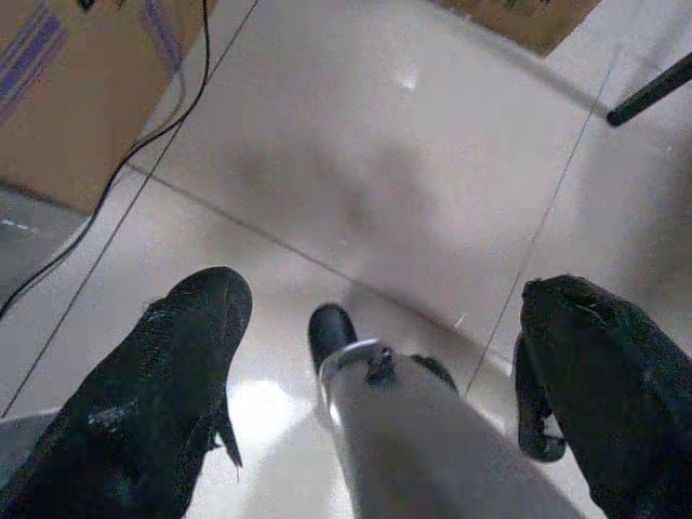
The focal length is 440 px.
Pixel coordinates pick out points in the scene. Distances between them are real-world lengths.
1. For the log: distance between the point at (298,197) and the point at (205,249)? A rough figure will do.
0.15 m
2. Which would the camera see as farther away: the point at (403,249) or the point at (30,26)?
The point at (403,249), it's more distant.
3. Can you tell me whether the point at (298,197) or the point at (616,337) is closer to the camera?
The point at (616,337), it seems.
